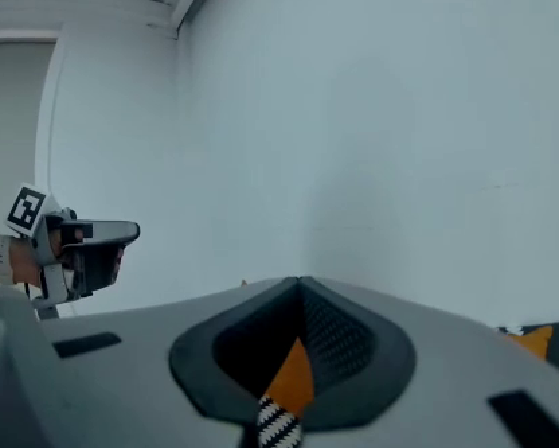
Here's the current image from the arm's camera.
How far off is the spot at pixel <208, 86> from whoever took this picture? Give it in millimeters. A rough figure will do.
The camera is 1091mm from the spot at pixel <208, 86>.

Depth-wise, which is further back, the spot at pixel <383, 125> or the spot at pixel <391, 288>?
That's the spot at pixel <391, 288>.

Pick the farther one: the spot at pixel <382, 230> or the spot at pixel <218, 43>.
I'd go with the spot at pixel <218, 43>.

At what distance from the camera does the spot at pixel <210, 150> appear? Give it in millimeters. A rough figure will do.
About 1173mm.

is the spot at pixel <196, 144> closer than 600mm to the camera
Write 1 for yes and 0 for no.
0

